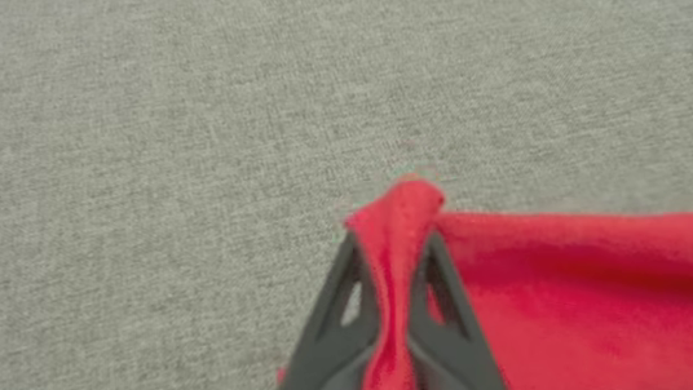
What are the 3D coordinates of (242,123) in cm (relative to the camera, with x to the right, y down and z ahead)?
(-3.0, -2.1, 18.4)

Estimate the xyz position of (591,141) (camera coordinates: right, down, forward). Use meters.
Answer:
(0.068, -0.015, 0.172)

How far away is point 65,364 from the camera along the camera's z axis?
139 mm

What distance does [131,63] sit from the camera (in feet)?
0.677

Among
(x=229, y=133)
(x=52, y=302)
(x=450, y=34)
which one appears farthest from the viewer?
(x=450, y=34)

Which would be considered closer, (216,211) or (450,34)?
(216,211)

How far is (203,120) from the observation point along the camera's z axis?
0.186m

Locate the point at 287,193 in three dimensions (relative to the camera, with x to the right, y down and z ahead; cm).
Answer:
(-1.5, -0.1, 16.6)

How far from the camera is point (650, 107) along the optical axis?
0.587ft

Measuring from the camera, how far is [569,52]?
198 millimetres

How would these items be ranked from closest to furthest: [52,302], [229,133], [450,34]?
1. [52,302]
2. [229,133]
3. [450,34]

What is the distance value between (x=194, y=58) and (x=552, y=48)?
0.377ft

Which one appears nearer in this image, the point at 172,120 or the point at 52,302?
the point at 52,302

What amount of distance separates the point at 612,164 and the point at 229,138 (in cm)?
10.5

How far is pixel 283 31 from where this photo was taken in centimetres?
21.3

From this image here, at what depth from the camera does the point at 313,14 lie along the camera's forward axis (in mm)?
219

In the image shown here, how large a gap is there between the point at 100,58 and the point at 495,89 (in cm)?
12.7

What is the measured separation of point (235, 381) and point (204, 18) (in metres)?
0.137

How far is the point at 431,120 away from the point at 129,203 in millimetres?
85

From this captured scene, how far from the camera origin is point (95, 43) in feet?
0.710

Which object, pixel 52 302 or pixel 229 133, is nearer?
pixel 52 302

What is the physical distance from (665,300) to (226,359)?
0.094 metres

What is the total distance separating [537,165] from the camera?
167 millimetres
